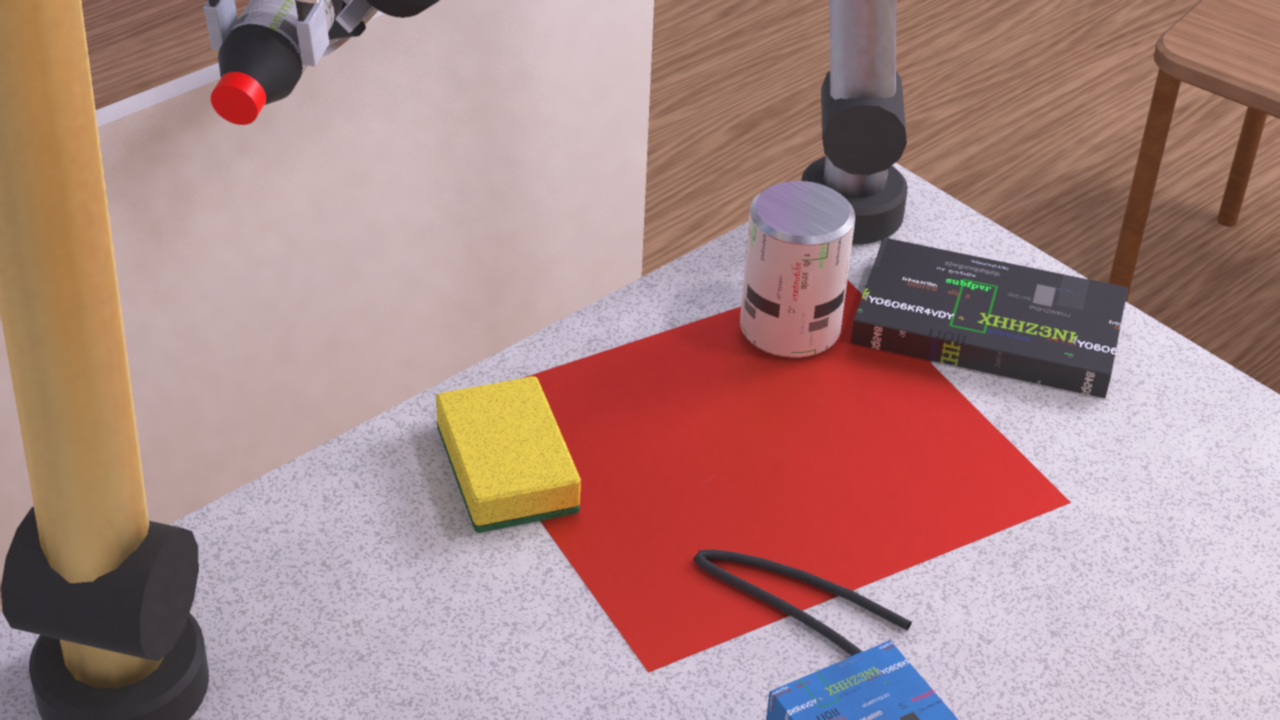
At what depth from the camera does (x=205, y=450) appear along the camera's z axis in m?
1.725

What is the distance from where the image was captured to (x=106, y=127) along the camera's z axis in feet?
4.845

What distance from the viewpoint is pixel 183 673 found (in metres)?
1.164

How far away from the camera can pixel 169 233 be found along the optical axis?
1571 millimetres

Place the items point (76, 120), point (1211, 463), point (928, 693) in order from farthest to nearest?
point (1211, 463), point (928, 693), point (76, 120)

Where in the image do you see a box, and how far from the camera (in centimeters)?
[991,317], 146.1 centimeters

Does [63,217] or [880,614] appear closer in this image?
[63,217]

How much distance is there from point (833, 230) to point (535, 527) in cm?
29.4

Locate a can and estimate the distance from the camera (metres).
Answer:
(796,268), 1.396 metres

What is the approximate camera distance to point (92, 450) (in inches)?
41.21

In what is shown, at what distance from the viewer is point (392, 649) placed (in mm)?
1230

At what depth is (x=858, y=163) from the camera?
151.8cm

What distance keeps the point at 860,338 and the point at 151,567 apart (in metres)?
0.577

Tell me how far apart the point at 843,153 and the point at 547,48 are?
0.361 meters

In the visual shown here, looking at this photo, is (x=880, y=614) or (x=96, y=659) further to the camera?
(x=880, y=614)

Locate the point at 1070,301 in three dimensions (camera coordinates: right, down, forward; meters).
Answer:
(0.317, -0.043, 1.479)

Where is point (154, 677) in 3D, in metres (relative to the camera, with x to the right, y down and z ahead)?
(-0.281, 0.184, 1.161)

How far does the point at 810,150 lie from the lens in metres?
2.933

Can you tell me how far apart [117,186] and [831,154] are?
1.768ft
